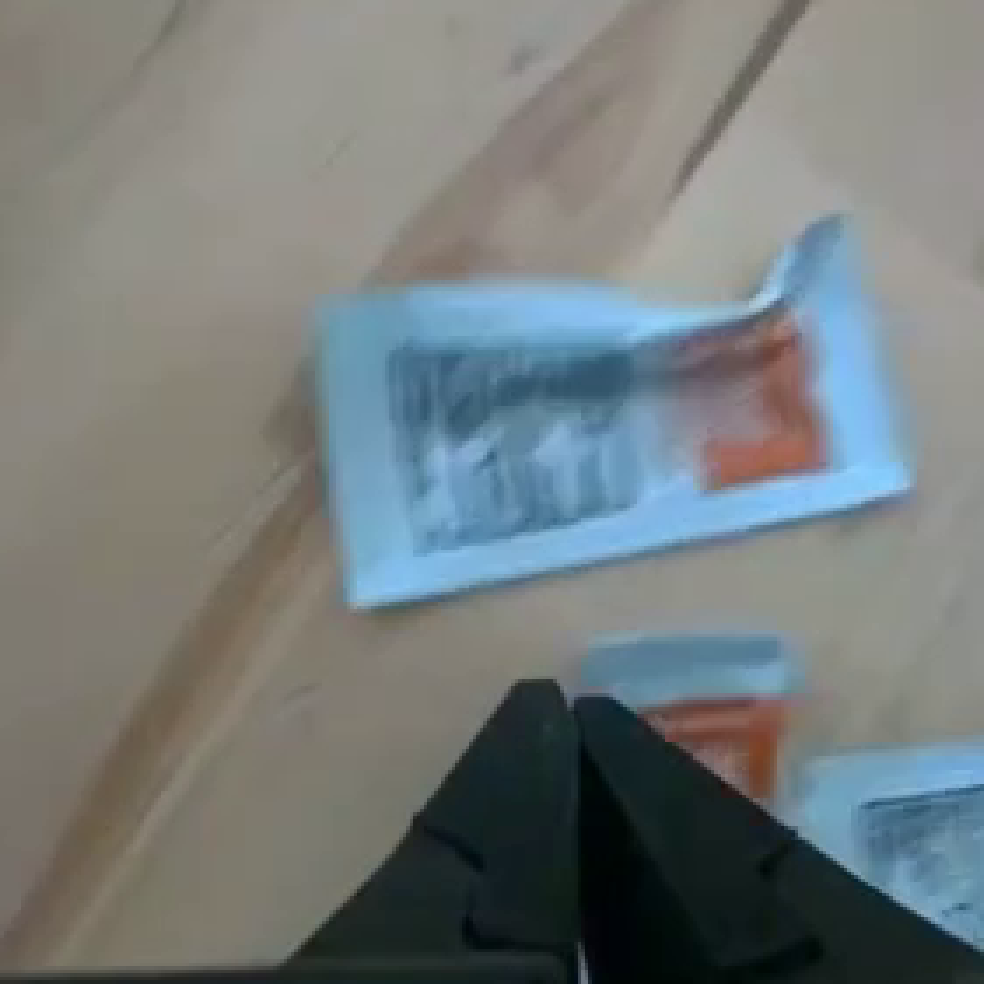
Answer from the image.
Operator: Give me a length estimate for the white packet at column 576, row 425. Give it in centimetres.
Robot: 6.4 cm.
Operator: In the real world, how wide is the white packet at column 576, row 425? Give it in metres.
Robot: 0.030 m.
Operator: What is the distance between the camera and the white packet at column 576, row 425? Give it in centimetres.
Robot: 12.6 cm.
